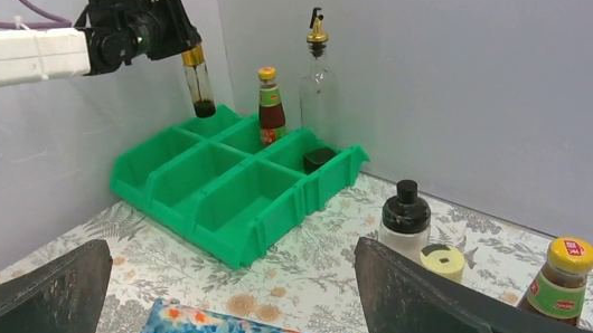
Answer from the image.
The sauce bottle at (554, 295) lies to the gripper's right.
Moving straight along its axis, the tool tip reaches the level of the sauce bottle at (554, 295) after 9.4 cm.
